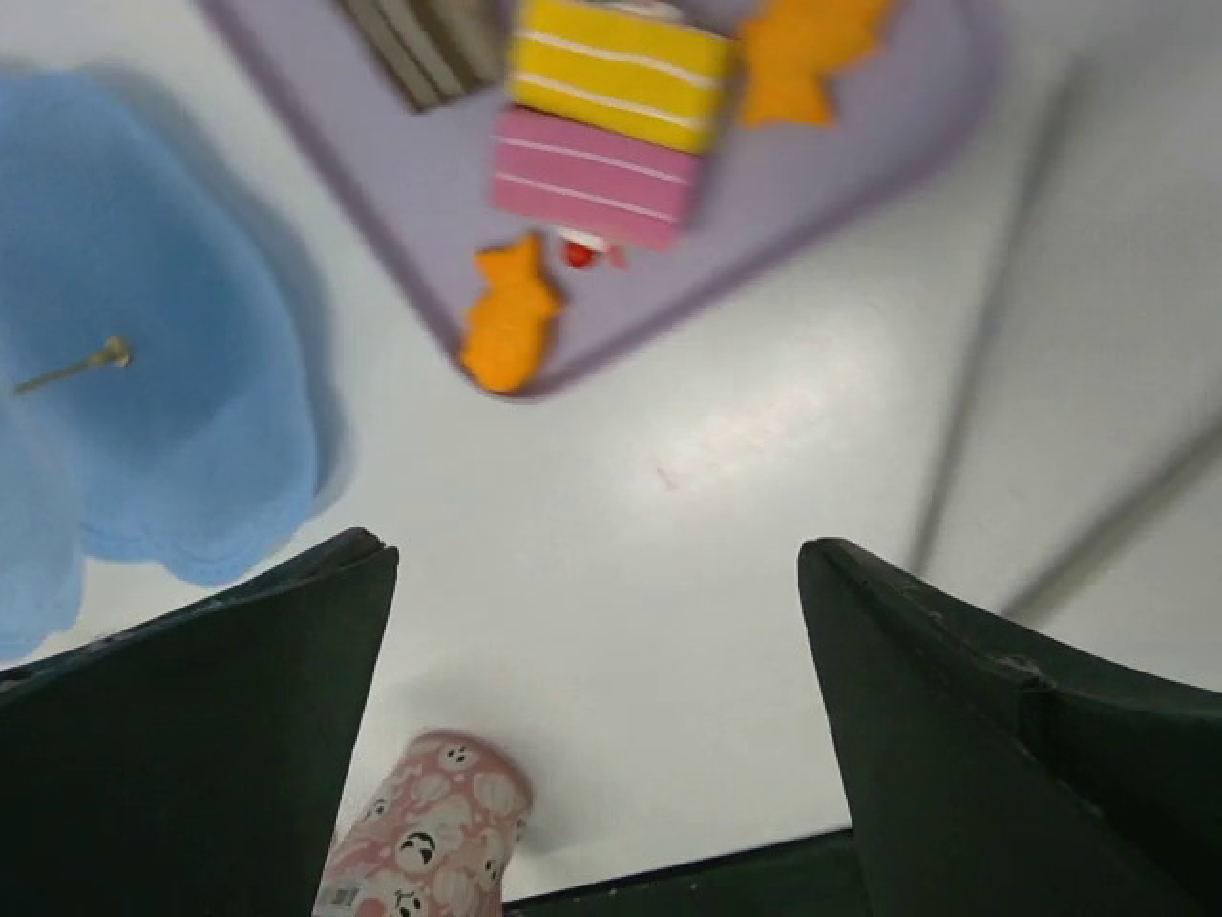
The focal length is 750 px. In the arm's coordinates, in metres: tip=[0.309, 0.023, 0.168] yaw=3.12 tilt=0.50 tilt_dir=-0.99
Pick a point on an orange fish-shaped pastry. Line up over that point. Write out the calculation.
Orange fish-shaped pastry: pixel (516, 310)
Spot straight below the gripper: (721, 325)
Offset right in the picture ≈ -0.076 m
Offset up in the picture ≈ 0.003 m
Picture right, in the arm's axes = (cos(yaw), sin(yaw)) = (cos(3.12), sin(3.12)) = (-1.000, 0.022)
Picture up, in the arm's axes = (-sin(yaw), cos(yaw)) = (-0.022, -1.000)
Move = offset right · picture right + offset up · picture up = -0.076 · (-1.000, 0.022) + 0.003 · (-0.022, -1.000) = (0.076, -0.005) m
Goal = tip + move = (0.309, 0.023) + (0.076, -0.005) = (0.385, 0.018) m
Distance to move = √(0.076² + (-0.005)²) = 0.076 m
Lined up before the move (within 0.02 m)? 0.076 ≥ 0.02, so no
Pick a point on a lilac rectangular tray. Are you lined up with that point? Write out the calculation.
Lilac rectangular tray: pixel (409, 172)
Spot straight below the gripper: (721, 325)
Offset right in the picture ≈ -0.125 m
Offset up in the picture ≈ 0.050 m
Picture right, in the arm's axes = (cos(yaw), sin(yaw)) = (cos(3.12), sin(3.12)) = (-1.000, 0.022)
Picture up, in the arm's axes = (-sin(yaw), cos(yaw)) = (-0.022, -1.000)
Move = offset right · picture right + offset up · picture up = -0.125 · (-1.000, 0.022) + 0.050 · (-0.022, -1.000) = (0.124, -0.053) m
Goal = tip + move = (0.309, 0.023) + (0.124, -0.053) = (0.433, -0.030) m
Distance to move = √(0.124² + (-0.053)²) = 0.135 m
Lined up (within 0.02 m)? 0.135 ≥ 0.02, so no
